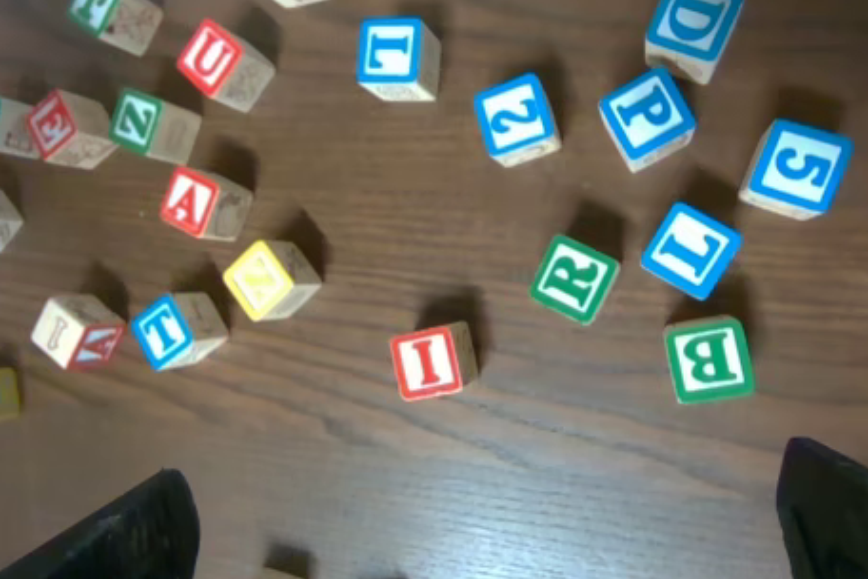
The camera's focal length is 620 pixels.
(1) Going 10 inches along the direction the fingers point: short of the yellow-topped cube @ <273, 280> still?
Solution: no
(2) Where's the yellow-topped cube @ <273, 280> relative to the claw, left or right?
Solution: left
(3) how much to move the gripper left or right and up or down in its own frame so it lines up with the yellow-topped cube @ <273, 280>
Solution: left 3.8 inches and down 2.1 inches
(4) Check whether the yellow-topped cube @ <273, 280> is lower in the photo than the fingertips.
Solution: no
